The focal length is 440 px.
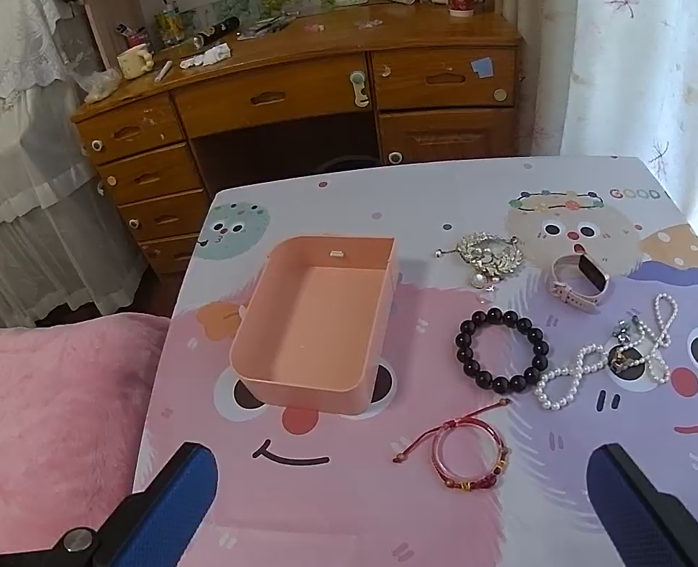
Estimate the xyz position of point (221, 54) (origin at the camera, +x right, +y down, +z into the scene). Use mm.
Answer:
(-333, -572, 970)

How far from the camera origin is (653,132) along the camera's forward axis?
1.712 ft

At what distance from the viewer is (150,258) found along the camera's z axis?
4.592ft

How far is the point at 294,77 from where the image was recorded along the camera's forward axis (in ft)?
3.101

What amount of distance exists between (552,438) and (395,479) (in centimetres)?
13.7

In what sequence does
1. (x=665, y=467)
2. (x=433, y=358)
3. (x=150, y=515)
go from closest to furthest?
1. (x=150, y=515)
2. (x=665, y=467)
3. (x=433, y=358)

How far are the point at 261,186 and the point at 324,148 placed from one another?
0.498 meters

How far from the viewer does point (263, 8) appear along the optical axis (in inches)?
50.18

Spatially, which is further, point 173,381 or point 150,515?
point 173,381

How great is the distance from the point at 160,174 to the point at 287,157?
0.378m

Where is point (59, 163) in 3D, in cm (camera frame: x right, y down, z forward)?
(-88.5, -36.8, 108.8)

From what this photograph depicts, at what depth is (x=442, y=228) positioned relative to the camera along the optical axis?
520 millimetres

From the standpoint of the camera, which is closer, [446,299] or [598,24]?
[446,299]

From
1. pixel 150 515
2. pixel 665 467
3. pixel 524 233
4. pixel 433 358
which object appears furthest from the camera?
pixel 524 233

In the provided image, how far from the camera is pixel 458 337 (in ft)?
1.308

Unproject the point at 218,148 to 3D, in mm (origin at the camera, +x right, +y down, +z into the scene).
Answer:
(-366, -370, 1141)

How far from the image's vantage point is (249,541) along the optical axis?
0.311 m

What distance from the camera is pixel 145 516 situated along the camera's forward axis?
0.252ft

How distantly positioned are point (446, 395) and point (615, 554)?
8.04 inches

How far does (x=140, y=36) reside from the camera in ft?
3.836

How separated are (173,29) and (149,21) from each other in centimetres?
13.2

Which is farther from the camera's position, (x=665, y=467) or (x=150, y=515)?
(x=665, y=467)

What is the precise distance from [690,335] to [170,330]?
22.64 inches
